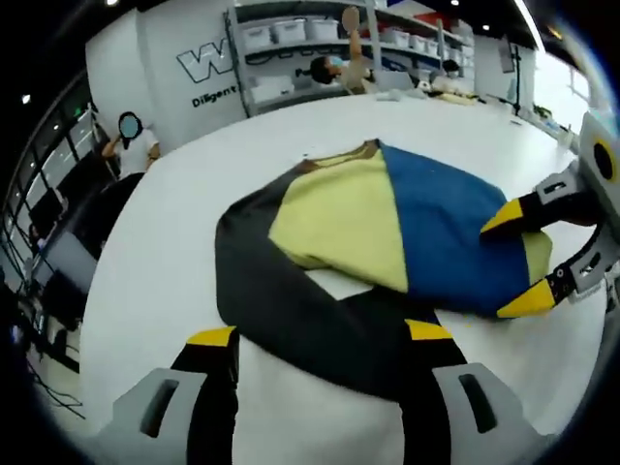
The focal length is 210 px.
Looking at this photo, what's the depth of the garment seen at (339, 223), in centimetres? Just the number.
21.1

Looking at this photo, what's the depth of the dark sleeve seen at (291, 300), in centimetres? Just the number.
14.9

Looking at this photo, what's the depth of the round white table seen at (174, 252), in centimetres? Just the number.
22.4

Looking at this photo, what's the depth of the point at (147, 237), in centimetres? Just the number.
26.0

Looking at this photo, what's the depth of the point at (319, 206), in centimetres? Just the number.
23.5

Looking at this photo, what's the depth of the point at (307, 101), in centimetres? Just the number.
215.5

